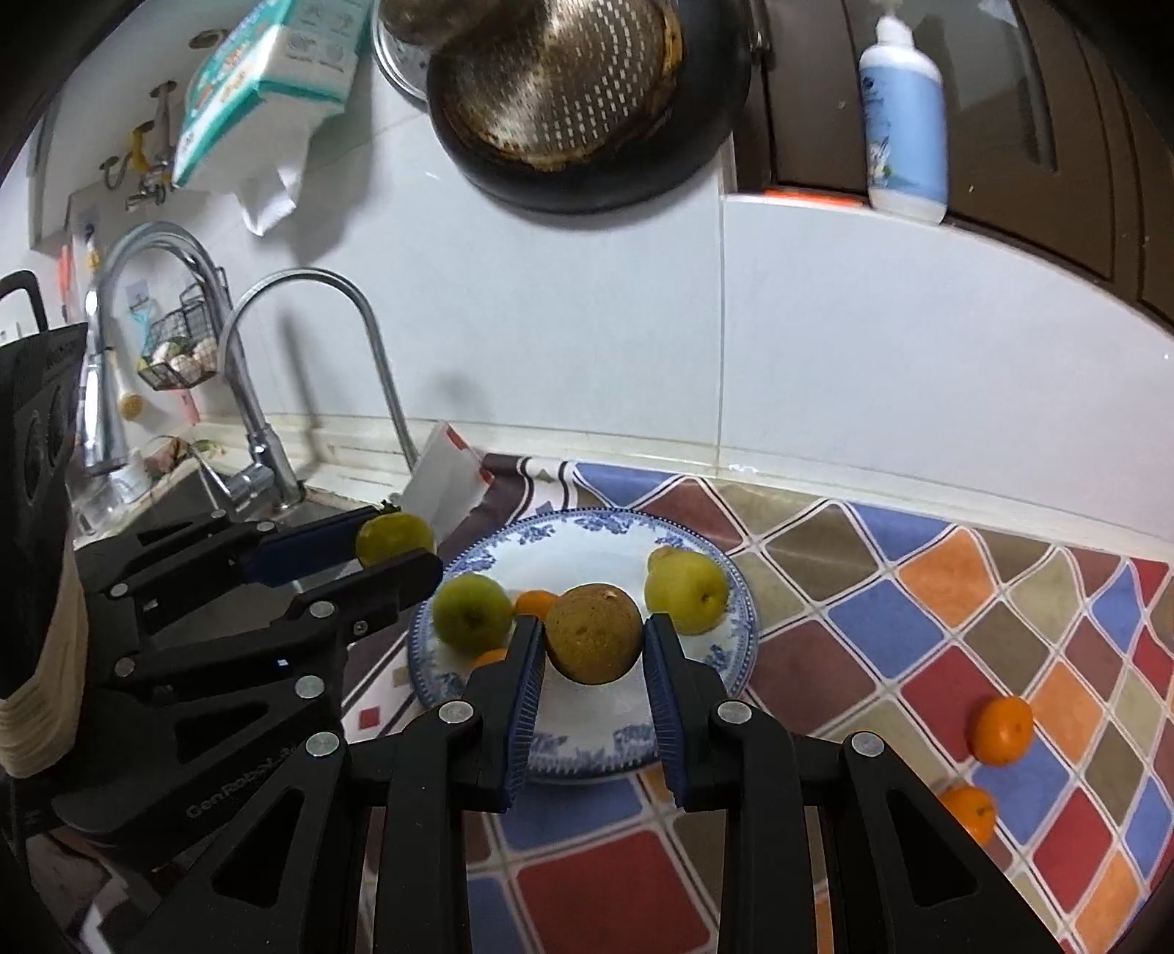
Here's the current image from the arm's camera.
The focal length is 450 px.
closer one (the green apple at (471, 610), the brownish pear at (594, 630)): brownish pear
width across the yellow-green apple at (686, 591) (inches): 2.0
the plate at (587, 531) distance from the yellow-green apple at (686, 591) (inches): 4.8
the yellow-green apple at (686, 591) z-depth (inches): 9.8
